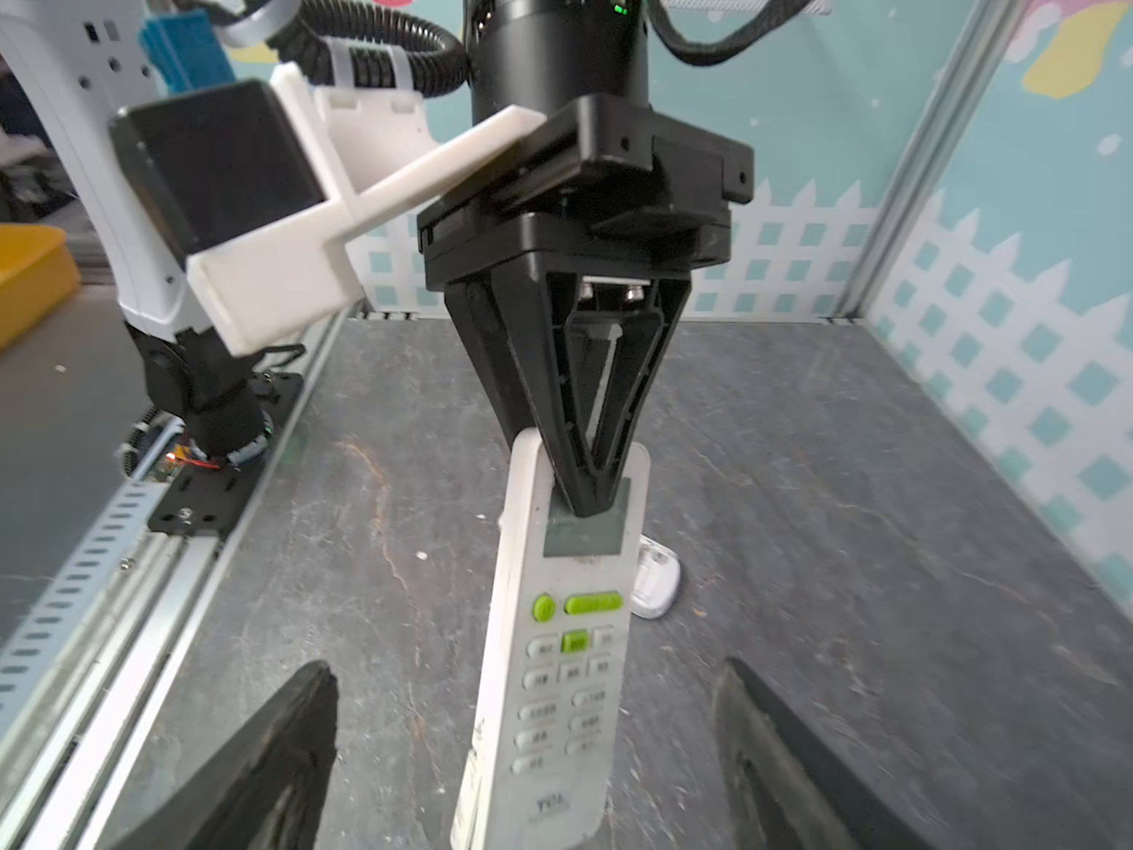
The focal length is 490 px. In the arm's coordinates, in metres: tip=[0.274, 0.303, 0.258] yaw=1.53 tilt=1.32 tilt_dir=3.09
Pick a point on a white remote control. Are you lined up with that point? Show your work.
White remote control: at (532, 794)
Spot straight below the gripper: (502, 821)
Error right in the image ≈ 0.011 m
Error up in the image ≈ 0.007 m
Image right, in the arm's axes = (cos(yaw), sin(yaw)) = (cos(1.53), sin(1.53)) = (0.041, 0.999)
Image up, in the arm's axes = (-sin(yaw), cos(yaw)) = (-0.999, 0.041)
Move = error right × image right + error up × image up = 0.011 × (0.041, 0.999) + 0.007 × (-0.999, 0.041) = (-0.007, 0.011) m
Target = tip + move = (0.274, 0.303) + (-0.007, 0.011) = (0.267, 0.314) m
Distance to move = √((-0.007)² + 0.011²) = 0.013 m
Lined up (within 0.02 m)? 0.013 < 0.02, so yes
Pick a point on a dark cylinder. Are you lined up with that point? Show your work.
Dark cylinder: at (552, 52)
Spot straight below the gripper: (502, 821)
Error right in the image ≈ 0.006 m
Error up in the image ≈ 0.125 m
Image right, in the arm's axes = (cos(yaw), sin(yaw)) = (cos(1.53), sin(1.53)) = (0.041, 0.999)
Image up, in the arm's axes = (-sin(yaw), cos(yaw)) = (-0.999, 0.041)
Move = error right × image right + error up × image up = 0.006 × (0.041, 0.999) + 0.125 × (-0.999, 0.041) = (-0.125, 0.011) m
Target = tip + move = (0.274, 0.303) + (-0.125, 0.011) = (0.149, 0.314) m
Distance to move = √((-0.125)² + 0.011²) = 0.125 m
Lined up (within 0.02 m)? 0.125 ≥ 0.02, so no
